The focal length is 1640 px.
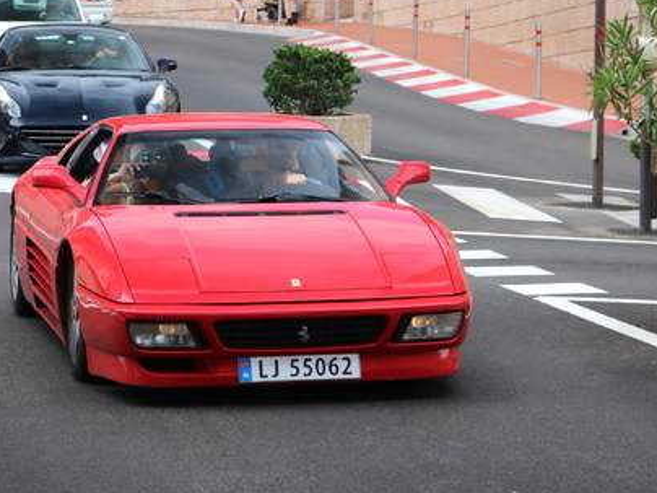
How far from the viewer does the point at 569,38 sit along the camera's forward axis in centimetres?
3158

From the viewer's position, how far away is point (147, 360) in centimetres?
686

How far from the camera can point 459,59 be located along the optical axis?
3246cm

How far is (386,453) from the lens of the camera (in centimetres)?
610

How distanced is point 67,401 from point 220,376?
0.68 meters

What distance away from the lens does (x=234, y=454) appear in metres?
6.03

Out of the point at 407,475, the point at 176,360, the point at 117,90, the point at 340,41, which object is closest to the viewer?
the point at 407,475

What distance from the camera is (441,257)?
7271 mm

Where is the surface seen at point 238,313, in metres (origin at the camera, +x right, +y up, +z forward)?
(-0.37, -0.27, 6.71)

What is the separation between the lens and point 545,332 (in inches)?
355

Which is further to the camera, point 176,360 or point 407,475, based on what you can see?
point 176,360

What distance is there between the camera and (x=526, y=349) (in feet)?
27.8

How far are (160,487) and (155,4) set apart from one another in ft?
161

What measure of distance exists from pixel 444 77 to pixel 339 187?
2152cm

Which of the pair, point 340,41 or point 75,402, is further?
point 340,41

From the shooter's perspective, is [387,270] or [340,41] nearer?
[387,270]

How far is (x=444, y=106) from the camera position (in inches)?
1020

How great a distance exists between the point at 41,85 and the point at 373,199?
881 cm

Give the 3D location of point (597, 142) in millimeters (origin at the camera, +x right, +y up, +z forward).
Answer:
(2675, 1036, 16431)

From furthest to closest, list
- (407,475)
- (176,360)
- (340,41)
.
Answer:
(340,41) → (176,360) → (407,475)

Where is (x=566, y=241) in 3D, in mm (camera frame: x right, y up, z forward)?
(2058, 43, 14291)

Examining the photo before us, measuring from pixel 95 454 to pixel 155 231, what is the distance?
1.46 metres

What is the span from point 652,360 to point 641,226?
7357mm
